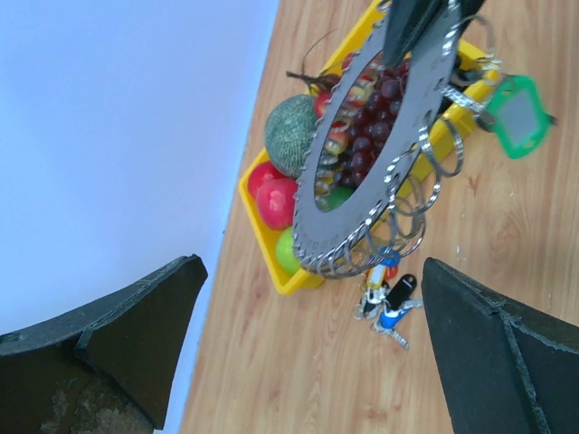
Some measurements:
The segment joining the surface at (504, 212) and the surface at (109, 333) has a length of 398 mm.
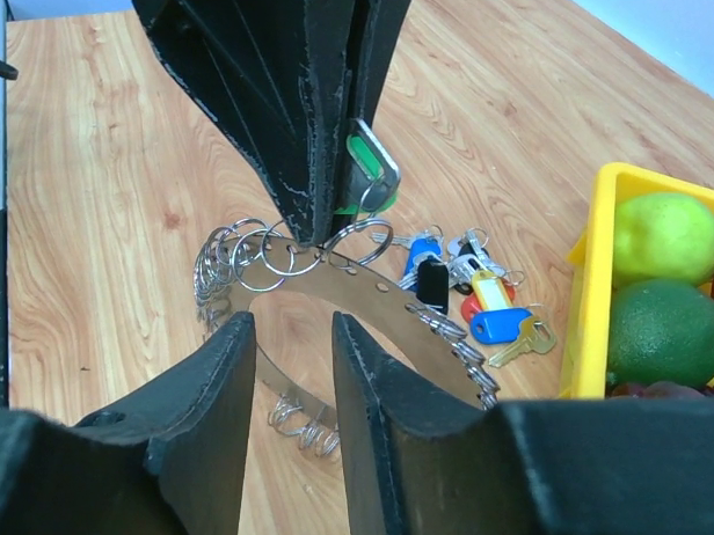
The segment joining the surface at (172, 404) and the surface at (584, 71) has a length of 632 mm.
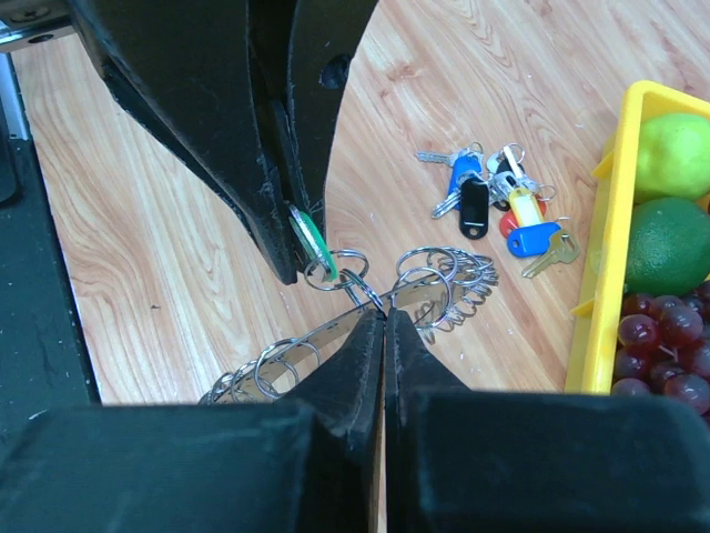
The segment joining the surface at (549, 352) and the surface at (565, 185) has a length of 142 mm.
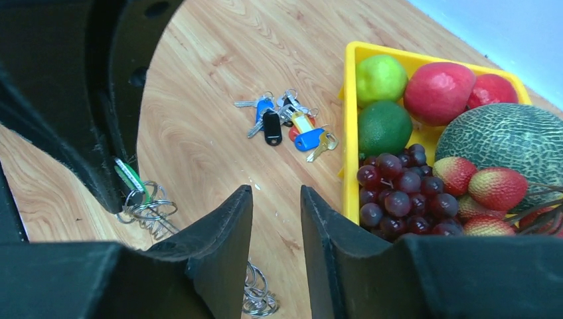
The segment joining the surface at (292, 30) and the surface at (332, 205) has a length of 312 mm.
